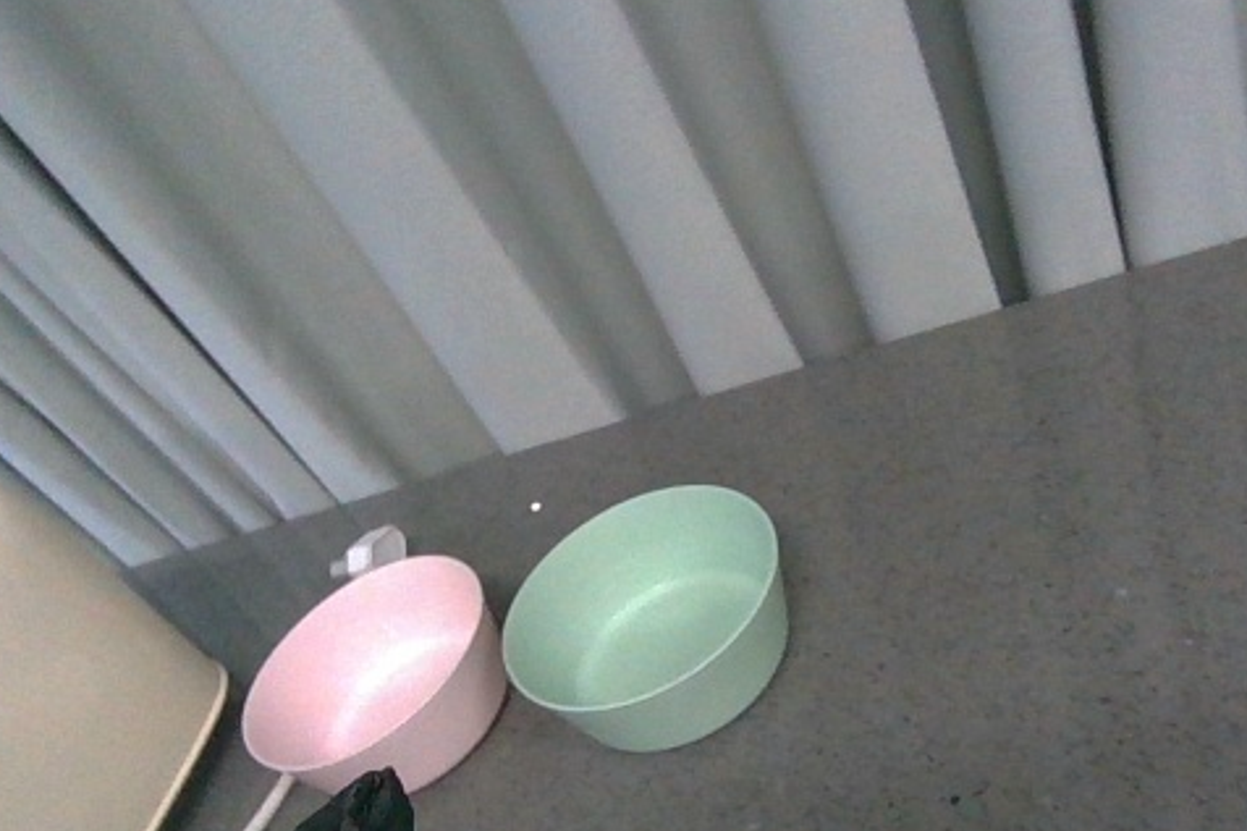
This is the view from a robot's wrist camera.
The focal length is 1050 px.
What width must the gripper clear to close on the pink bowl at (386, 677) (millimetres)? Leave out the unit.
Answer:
115
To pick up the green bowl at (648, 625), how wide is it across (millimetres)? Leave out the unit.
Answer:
115
